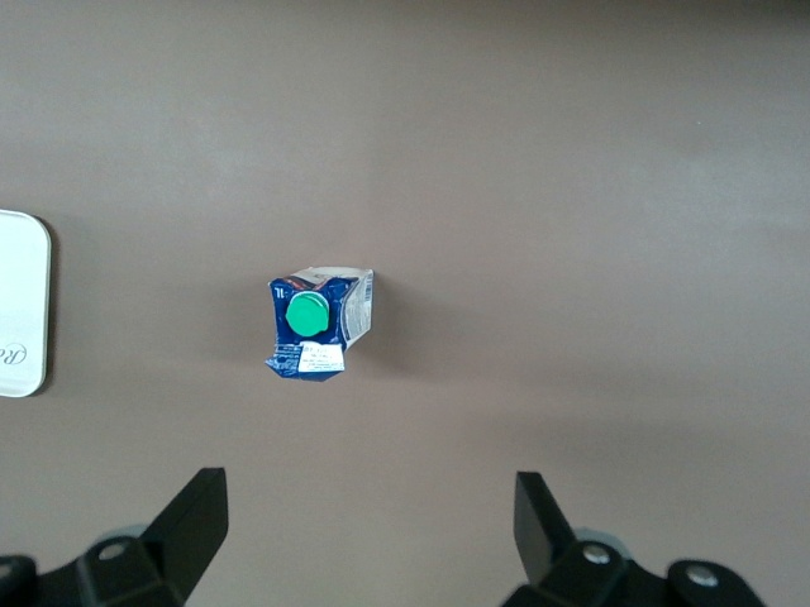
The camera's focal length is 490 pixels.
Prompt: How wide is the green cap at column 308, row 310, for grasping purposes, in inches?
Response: 1.3 in

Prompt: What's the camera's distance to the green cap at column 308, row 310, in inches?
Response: 14.3 in

